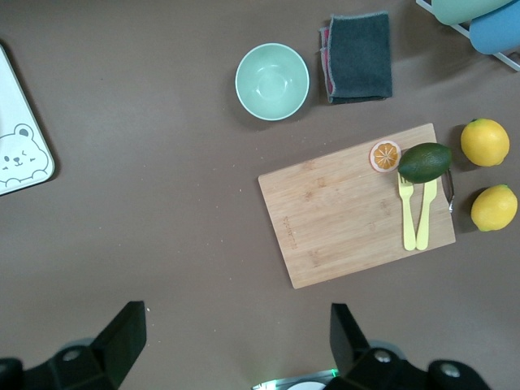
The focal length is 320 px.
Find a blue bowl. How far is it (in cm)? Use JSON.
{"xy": [271, 79], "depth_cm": 54.2}
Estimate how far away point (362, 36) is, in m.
0.53
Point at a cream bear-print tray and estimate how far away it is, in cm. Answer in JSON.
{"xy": [26, 158], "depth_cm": 58.9}
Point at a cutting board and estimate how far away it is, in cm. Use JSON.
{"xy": [335, 209], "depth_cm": 59.3}
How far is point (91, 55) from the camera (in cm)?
55.4
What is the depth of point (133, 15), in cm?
54.0
